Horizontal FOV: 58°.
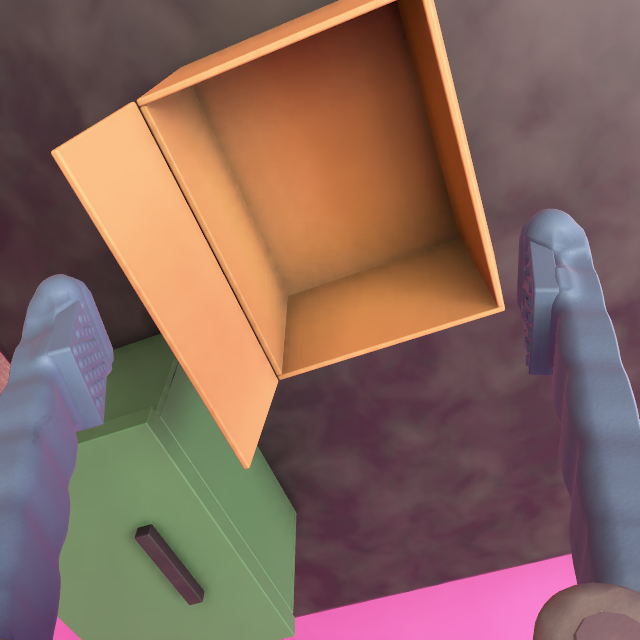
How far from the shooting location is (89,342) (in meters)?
0.16

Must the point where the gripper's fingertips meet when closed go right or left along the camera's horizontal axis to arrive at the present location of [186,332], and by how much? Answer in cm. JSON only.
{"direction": "left", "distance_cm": 4.9}

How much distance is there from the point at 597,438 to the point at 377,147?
26.0 cm

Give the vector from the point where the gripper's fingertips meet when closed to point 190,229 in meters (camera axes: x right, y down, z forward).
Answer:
(-0.052, -0.030, 0.075)

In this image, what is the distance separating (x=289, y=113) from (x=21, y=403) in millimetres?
238

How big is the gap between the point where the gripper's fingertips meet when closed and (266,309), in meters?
0.14

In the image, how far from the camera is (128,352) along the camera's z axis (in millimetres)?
388

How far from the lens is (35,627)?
3.64 inches

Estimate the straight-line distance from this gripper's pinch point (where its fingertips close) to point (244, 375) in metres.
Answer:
0.10

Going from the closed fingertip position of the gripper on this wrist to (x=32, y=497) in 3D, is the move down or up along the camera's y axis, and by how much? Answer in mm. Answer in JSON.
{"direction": "down", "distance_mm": 42}

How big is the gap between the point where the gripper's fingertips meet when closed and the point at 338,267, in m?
0.19

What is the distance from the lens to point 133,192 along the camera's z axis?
0.714 ft

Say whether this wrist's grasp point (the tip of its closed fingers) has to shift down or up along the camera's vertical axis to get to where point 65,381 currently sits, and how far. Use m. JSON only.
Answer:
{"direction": "down", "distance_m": 0.025}

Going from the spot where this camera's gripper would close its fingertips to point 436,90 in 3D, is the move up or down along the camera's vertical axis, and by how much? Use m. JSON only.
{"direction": "up", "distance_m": 0.091}

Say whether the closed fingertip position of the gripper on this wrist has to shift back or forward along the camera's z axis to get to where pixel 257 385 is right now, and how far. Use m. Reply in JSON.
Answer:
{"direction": "forward", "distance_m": 0.104}

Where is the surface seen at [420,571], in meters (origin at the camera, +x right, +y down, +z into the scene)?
(0.092, 0.231, 0.532)

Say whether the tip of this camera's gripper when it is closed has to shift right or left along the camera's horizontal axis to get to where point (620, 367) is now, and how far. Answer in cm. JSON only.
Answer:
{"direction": "right", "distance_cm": 6.1}

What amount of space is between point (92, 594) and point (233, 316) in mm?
233

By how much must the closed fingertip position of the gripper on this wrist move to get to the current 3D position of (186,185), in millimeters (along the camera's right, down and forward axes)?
(-53, -49, 74)

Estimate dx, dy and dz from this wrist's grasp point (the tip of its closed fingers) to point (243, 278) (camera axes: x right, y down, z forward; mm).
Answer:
(-34, -11, 113)
